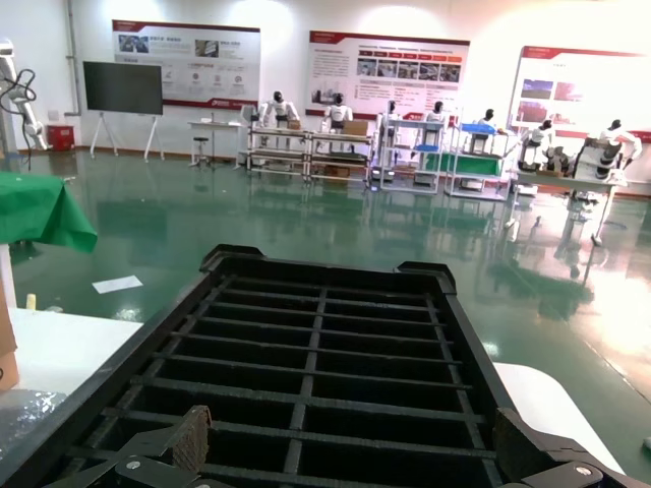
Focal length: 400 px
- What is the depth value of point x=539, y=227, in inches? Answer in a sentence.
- Point x=539, y=227 has a depth from the camera of 189.8 inches.
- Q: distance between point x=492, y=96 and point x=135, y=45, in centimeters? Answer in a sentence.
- The vector from point x=492, y=96 to point x=135, y=45 has a length of 569.9 centimeters.
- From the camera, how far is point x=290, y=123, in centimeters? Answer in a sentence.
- The range from the camera to point x=290, y=123 is 617.5 centimeters.
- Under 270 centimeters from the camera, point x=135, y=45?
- no
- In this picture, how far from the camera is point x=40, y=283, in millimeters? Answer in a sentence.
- The z-distance from the camera to point x=40, y=283 is 2389 millimeters.
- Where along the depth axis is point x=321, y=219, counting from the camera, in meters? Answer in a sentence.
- The camera is separated from point x=321, y=219 by 4.339 meters.
